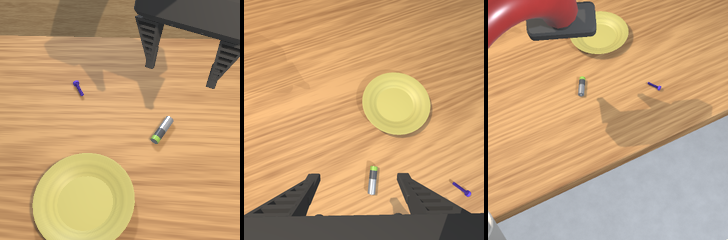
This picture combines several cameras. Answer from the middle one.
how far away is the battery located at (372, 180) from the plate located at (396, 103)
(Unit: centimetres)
Around 17.3 centimetres

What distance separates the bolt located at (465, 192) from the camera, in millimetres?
Around 279 millimetres

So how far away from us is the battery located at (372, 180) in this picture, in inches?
Around 10.9 inches

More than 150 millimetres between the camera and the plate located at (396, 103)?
Yes

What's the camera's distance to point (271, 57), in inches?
Around 14.9 inches

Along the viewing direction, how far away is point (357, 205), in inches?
Around 10.9 inches

